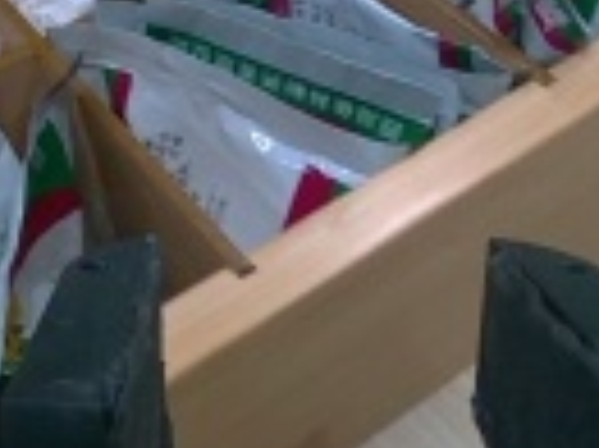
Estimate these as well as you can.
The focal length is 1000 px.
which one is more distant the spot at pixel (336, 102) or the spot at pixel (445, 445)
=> spot at pixel (445, 445)
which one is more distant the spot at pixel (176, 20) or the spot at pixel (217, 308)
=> spot at pixel (176, 20)
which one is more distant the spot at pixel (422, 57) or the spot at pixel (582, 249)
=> spot at pixel (582, 249)
